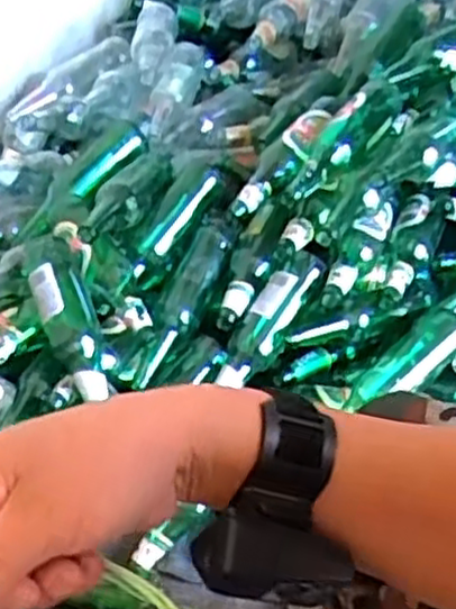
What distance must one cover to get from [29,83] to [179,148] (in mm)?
323

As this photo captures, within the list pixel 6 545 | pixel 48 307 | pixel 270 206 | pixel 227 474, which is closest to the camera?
pixel 6 545

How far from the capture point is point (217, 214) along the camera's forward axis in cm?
123.8

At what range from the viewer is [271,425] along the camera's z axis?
0.350 m

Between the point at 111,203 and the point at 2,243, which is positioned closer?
the point at 111,203

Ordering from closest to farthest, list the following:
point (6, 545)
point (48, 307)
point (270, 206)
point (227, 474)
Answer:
point (6, 545) < point (227, 474) < point (48, 307) < point (270, 206)

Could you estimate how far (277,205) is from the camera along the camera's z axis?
115.7 cm

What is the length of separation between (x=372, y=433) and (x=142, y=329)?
2.214 feet

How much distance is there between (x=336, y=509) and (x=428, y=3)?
135.3 cm

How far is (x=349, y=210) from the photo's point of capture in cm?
111.6

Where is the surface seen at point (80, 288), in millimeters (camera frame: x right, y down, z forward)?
(-192, -20, 1073)

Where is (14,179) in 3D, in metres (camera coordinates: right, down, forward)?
(-0.324, -0.186, 1.267)

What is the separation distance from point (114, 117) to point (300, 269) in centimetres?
42.3

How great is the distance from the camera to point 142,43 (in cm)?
132.7

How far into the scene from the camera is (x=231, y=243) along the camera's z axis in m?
1.142

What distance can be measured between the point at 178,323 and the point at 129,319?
8.4cm

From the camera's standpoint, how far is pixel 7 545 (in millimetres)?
313

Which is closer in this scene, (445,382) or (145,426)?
(145,426)

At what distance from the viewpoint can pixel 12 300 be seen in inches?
44.29

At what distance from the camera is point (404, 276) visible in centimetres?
108.9

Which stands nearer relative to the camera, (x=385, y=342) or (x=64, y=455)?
(x=64, y=455)

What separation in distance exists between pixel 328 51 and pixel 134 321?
0.681 metres

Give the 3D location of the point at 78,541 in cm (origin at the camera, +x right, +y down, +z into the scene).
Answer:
(-6.1, 9.6, 32.2)
